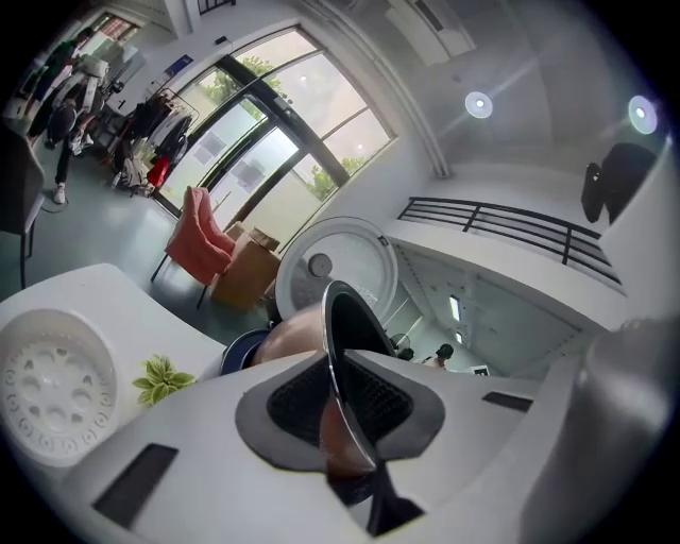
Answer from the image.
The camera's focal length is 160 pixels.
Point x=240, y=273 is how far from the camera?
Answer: 62.6 in
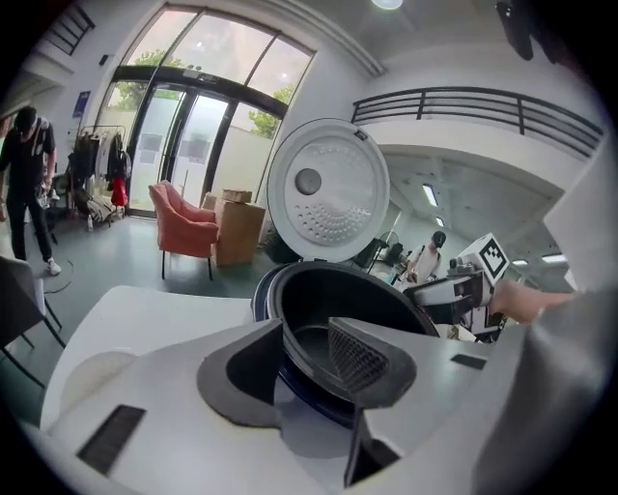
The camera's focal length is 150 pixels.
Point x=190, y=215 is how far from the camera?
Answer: 55.3 in
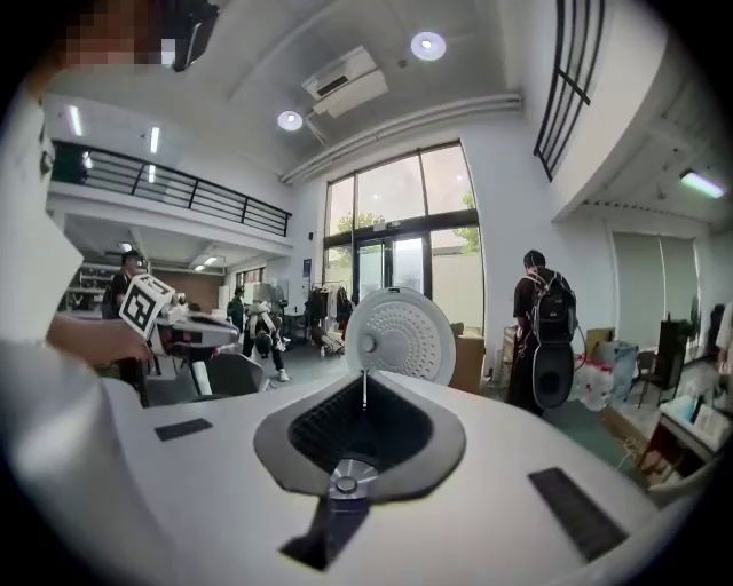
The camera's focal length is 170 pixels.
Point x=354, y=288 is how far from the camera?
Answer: 159.2 in
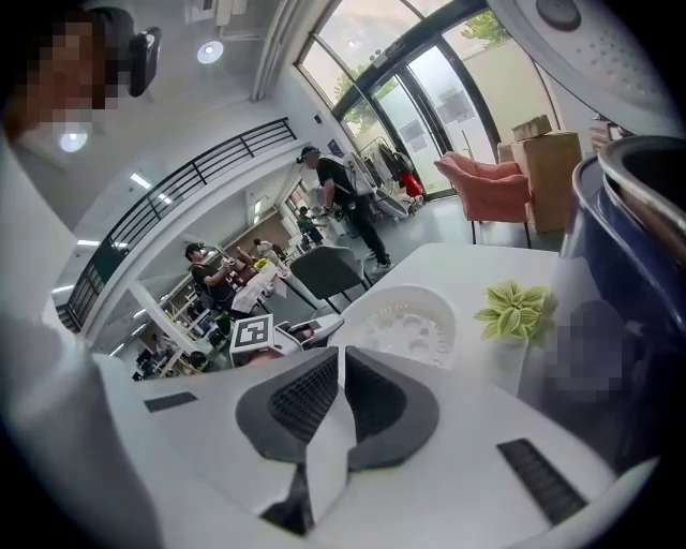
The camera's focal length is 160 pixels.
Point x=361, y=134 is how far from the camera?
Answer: 119.9 in
